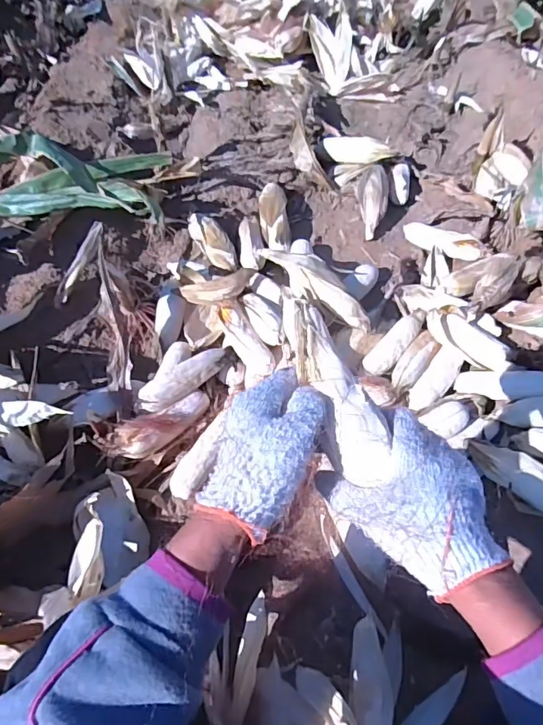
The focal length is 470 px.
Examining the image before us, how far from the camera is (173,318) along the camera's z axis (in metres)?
0.988

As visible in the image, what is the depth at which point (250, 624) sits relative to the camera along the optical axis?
2.136 feet

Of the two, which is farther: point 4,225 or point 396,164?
point 396,164

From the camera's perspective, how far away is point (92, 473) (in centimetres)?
81.7

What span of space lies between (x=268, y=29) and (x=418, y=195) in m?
0.780

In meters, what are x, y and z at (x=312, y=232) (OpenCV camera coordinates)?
(0.103, -0.324, 1.184)

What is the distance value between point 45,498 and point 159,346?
361 mm

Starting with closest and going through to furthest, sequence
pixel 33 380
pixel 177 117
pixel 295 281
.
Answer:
pixel 33 380
pixel 295 281
pixel 177 117

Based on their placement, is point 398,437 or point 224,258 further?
point 224,258

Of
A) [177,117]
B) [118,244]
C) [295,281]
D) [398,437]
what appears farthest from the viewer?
[177,117]

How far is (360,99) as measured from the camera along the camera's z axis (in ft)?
4.863

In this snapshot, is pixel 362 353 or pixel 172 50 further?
pixel 172 50

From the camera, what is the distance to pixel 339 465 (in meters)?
0.356

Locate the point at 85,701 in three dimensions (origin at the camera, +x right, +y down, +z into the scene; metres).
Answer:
(-0.098, 0.178, 0.249)

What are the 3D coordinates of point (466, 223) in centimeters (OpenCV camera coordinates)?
(47.8, -33.9, 115.7)

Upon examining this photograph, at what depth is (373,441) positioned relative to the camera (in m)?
0.347

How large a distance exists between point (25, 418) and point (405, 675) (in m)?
0.678

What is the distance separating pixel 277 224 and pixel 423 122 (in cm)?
66.5

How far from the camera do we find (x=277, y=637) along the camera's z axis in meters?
0.697

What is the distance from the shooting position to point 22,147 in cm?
107.8

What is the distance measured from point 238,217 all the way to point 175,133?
0.478 m

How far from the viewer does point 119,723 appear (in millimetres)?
248

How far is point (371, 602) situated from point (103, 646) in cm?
56.3
